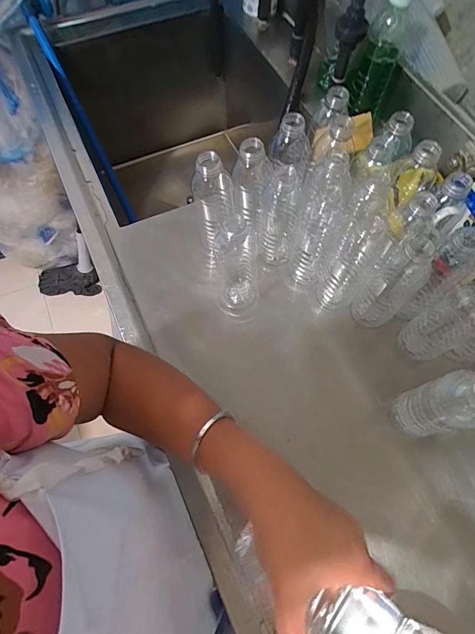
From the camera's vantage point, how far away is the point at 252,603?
0.400 m

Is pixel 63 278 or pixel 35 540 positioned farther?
pixel 63 278

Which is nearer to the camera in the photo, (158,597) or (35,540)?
(35,540)

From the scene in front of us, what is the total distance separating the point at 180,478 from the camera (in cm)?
42.9

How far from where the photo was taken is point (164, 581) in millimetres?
272

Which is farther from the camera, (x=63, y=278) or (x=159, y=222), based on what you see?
(x=63, y=278)

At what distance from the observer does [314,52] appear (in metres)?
0.724

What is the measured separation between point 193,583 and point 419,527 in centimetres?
27.8

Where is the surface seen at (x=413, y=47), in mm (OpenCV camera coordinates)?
(303, -465, 615)

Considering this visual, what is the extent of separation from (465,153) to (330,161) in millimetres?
192

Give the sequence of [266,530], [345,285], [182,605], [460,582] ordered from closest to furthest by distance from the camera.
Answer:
[266,530] → [182,605] → [460,582] → [345,285]

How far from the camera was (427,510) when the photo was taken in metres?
0.441

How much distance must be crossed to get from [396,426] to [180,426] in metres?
0.318

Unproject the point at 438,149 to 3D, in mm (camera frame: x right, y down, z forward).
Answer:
(252, -210, 449)

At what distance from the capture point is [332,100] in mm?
489

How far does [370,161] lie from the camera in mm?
467

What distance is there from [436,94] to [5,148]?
117.4 cm

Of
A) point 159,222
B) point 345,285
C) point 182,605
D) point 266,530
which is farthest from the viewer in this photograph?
point 159,222

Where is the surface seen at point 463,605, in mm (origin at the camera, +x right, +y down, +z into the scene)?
(255, 324, 404)

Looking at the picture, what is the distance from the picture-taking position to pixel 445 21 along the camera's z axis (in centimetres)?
65.1

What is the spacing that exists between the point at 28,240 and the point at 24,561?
4.633ft

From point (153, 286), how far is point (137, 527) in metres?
0.370

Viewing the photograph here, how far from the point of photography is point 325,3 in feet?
2.290
